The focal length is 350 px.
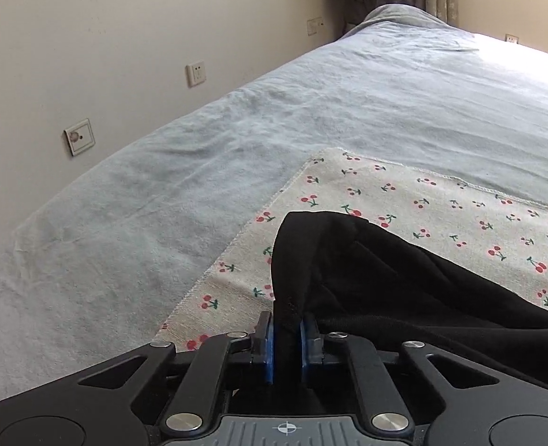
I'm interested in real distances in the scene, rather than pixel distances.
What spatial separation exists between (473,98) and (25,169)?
103.9 cm

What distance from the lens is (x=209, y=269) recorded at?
243 millimetres

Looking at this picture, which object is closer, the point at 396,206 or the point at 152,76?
the point at 396,206

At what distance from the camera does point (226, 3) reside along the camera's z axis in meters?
1.172

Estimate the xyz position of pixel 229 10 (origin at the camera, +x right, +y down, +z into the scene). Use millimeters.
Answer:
(-180, -828, 1198)

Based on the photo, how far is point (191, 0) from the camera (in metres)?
1.043

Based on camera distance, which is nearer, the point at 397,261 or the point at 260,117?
the point at 397,261

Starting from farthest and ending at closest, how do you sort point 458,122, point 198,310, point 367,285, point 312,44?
point 312,44
point 458,122
point 198,310
point 367,285

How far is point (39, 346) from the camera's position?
20.1cm

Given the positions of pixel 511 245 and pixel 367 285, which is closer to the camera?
pixel 367 285

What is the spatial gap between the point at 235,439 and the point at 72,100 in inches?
41.06

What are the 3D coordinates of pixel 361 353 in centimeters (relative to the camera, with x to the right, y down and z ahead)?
(2.3, 3.4, 8.6)

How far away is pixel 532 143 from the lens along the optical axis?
358 mm

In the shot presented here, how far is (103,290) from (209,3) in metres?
1.230

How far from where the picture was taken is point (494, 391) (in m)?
0.060

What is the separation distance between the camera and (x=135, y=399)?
0.065m

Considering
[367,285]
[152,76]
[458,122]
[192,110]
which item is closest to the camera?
[367,285]

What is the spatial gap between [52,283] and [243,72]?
1.325m

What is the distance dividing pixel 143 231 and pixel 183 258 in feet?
0.165

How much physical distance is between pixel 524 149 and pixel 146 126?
41.60 inches

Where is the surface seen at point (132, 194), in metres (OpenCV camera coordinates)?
(-0.134, -0.027, 0.315)

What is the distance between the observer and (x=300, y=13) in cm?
155.5

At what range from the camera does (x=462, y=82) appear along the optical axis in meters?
0.532
